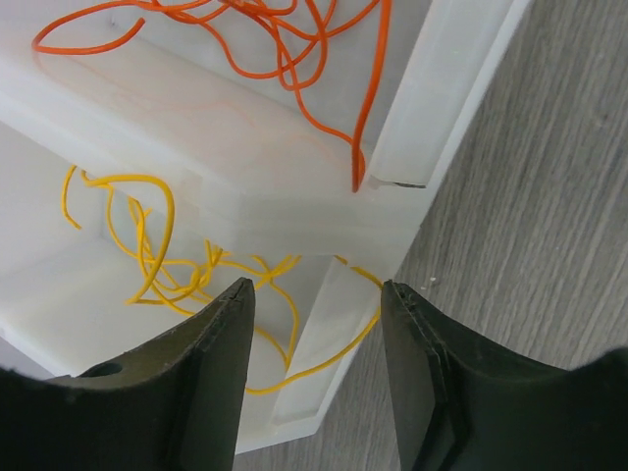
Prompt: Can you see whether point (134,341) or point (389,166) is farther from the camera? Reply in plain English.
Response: Point (134,341) is further.

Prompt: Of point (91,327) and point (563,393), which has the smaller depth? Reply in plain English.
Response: The nearer one is point (563,393).

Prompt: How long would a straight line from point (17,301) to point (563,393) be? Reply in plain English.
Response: Straight line: 237 mm.

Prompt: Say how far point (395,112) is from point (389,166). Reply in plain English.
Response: It comes to 15 mm.

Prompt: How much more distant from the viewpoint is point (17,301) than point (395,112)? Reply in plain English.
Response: by 94 mm

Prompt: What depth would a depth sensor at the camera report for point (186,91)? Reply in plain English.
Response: It's 154 mm away.

